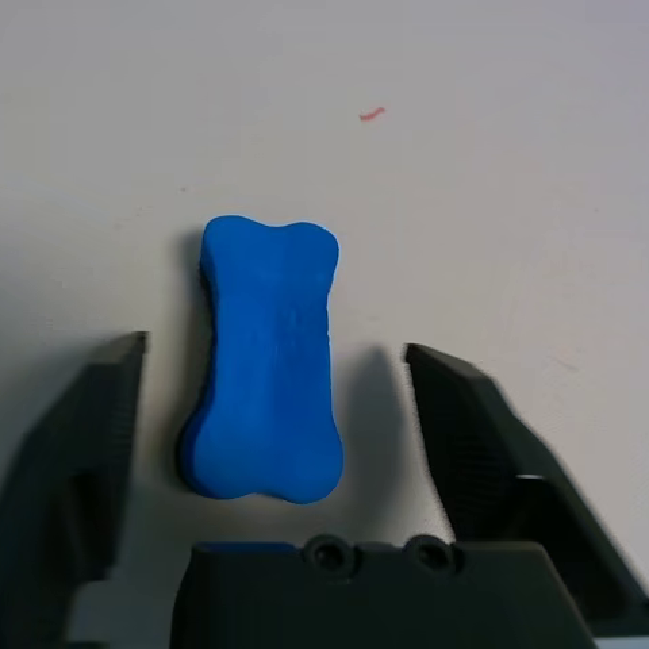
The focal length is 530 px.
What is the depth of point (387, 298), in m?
0.154
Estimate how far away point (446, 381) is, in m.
0.111
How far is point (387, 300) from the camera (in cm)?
15.4
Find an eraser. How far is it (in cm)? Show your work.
Location: (264, 360)
Edges: (257, 494), (283, 226)
Size in the image = √((283 − 257)² + (494 − 226)²) = 269 px
Real size ≈ 6.7 cm
Depth = focal length × real size ÷ size in the image = 530 × 6.7 ÷ 269 = 13.2 cm
